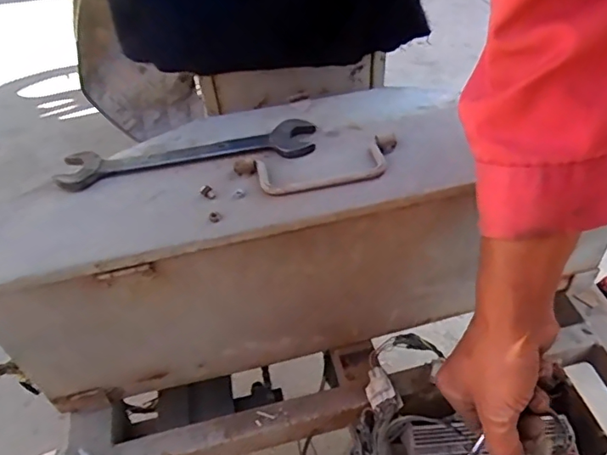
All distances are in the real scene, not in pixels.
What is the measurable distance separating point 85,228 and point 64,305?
0.059 meters

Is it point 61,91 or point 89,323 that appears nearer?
point 89,323

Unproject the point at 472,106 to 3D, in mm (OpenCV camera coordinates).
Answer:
(114, -82, 344)

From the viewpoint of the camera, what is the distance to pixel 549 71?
11.57 inches

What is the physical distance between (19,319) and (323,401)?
264mm

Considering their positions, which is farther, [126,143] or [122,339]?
[126,143]

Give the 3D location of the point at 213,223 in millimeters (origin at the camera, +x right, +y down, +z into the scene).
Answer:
(-68, -3, 393)

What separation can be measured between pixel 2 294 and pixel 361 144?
0.297 metres

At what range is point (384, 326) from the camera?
51.3 centimetres

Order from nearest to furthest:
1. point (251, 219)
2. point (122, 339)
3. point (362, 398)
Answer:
point (251, 219), point (122, 339), point (362, 398)

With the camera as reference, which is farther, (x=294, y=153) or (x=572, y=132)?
(x=294, y=153)

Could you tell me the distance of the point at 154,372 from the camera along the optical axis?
47.6 cm

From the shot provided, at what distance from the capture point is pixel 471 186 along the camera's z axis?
1.324 ft

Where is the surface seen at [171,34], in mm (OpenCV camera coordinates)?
(-122, -180, 486)

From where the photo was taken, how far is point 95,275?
378 mm

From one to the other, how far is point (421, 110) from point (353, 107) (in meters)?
0.064

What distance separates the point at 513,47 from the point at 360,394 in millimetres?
329

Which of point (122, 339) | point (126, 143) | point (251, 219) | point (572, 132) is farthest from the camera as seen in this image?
point (126, 143)

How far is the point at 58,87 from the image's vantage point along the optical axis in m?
1.222

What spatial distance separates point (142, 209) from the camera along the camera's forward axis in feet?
1.358

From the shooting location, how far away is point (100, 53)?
876 mm

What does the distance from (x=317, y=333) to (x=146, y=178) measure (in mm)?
210

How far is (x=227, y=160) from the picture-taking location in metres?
0.446
